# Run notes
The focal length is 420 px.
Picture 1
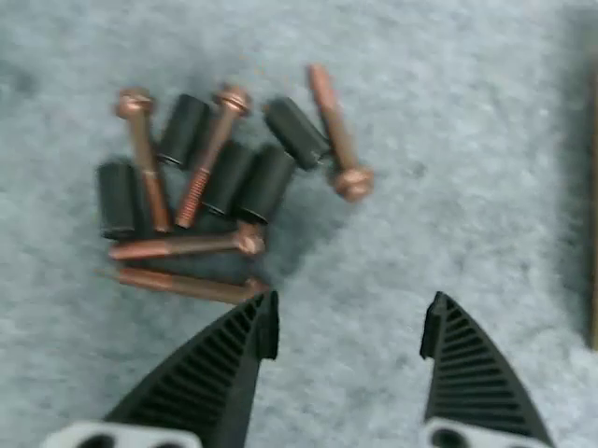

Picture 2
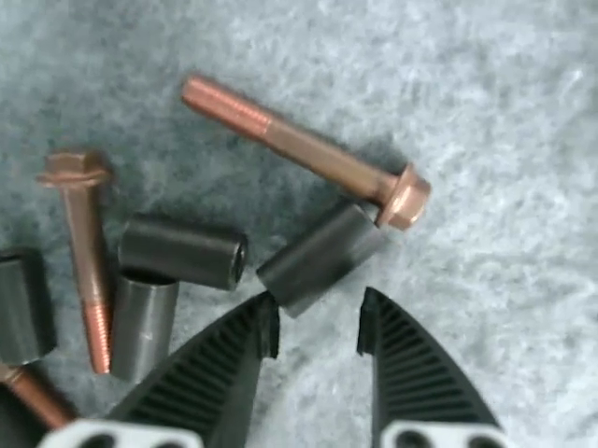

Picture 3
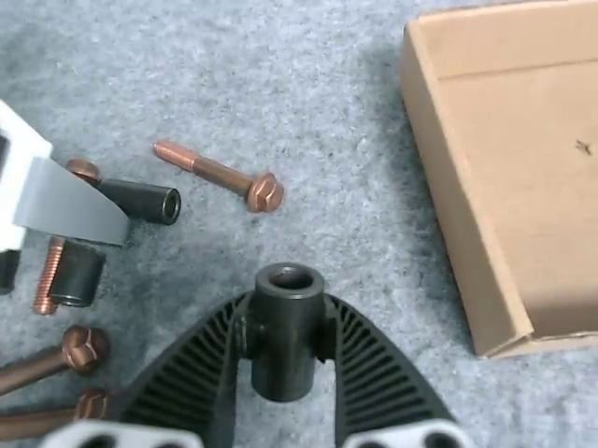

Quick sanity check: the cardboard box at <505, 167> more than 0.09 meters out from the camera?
Yes
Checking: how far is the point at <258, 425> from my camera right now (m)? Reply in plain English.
0.160 meters from the camera.
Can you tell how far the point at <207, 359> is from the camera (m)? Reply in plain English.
0.093 meters, roughly.
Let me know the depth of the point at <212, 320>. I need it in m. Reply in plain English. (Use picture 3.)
It's 0.107 meters away.
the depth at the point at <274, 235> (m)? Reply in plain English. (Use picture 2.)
Somewhere near 0.131 meters.
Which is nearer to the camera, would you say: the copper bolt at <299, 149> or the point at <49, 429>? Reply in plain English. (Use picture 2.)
It looks like the copper bolt at <299, 149> is nearer.
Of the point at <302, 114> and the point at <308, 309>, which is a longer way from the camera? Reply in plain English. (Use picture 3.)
The point at <302, 114> is further away.
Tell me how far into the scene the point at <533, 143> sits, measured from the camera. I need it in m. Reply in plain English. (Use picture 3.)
It's roughly 0.212 meters from the lens.
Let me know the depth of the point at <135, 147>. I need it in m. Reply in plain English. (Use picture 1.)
Maybe 0.206 meters.
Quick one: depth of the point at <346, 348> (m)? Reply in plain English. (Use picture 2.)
It's roughly 0.136 meters from the lens.
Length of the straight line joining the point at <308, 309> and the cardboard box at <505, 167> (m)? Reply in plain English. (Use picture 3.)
0.146 meters
